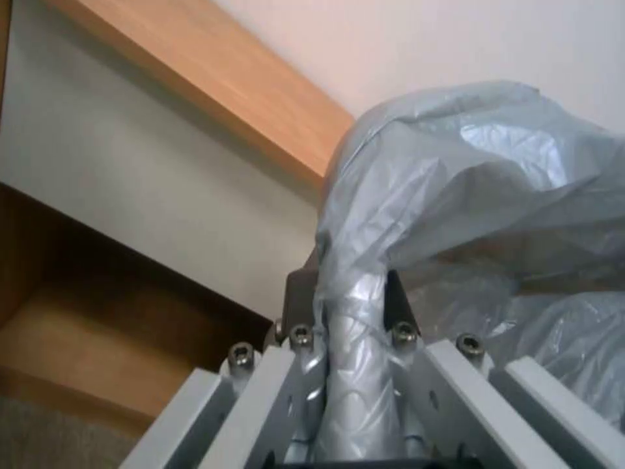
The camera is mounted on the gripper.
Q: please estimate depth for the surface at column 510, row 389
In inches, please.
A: 3.2
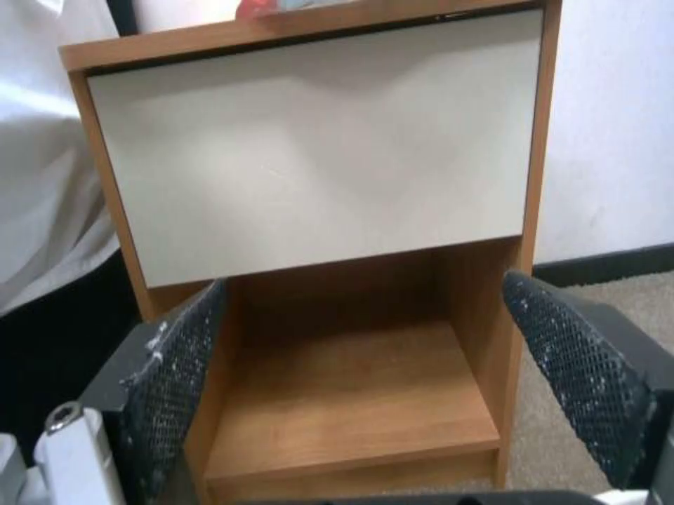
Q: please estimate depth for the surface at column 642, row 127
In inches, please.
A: 25.5
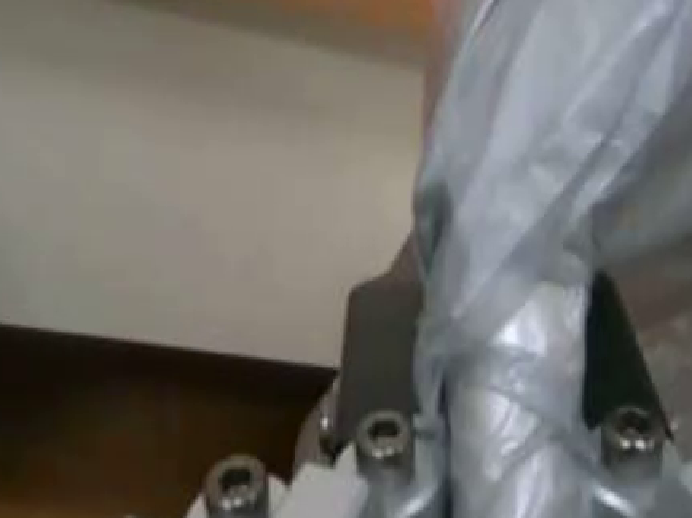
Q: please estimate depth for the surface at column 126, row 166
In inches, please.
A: 13.3
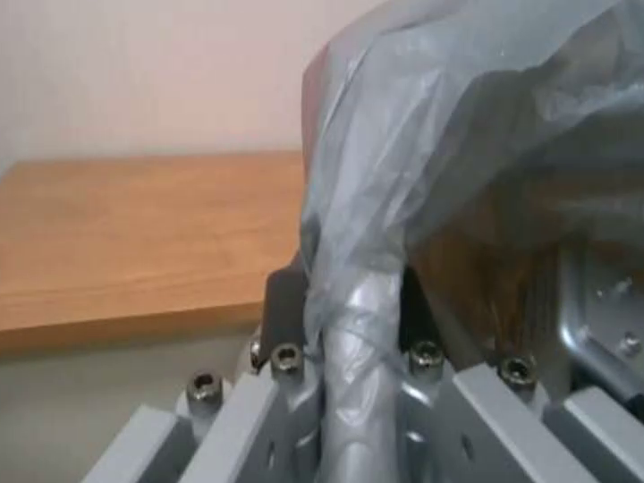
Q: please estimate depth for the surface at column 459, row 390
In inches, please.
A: 3.5
